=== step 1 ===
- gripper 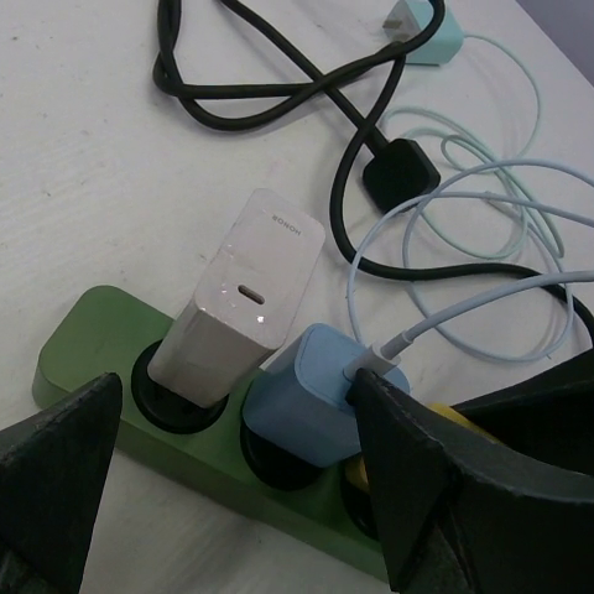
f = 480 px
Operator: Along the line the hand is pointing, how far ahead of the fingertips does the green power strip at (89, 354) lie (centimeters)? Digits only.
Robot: 2.0
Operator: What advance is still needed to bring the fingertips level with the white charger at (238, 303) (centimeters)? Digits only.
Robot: 0.9
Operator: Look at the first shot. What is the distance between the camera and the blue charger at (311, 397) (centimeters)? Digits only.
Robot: 14.6
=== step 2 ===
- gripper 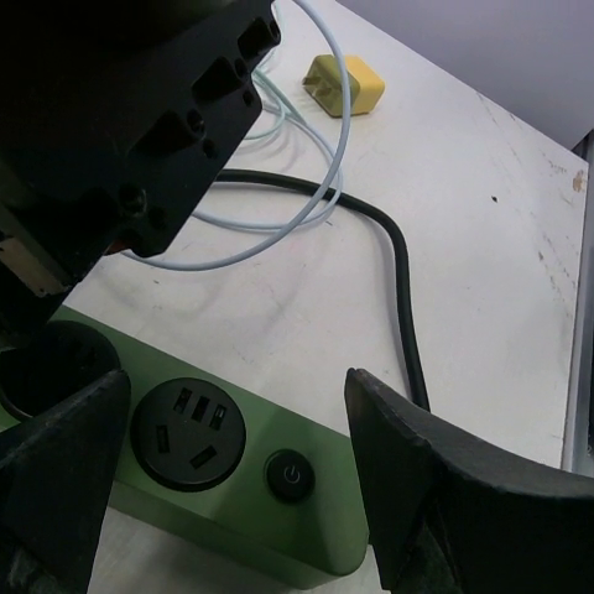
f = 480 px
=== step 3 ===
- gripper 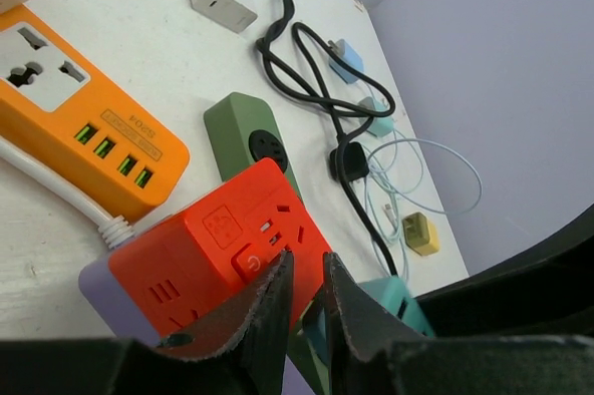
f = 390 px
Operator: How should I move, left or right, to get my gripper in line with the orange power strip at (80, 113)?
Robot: left
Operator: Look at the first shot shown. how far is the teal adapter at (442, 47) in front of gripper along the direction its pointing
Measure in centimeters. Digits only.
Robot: 29.3
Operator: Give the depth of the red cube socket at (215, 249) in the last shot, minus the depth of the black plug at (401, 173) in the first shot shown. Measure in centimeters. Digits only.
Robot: -14.3
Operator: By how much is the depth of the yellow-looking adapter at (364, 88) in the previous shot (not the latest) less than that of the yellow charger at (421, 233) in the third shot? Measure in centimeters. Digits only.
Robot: 13.6
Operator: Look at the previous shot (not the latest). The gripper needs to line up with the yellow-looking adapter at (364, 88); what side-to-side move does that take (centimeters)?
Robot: 8.2 right
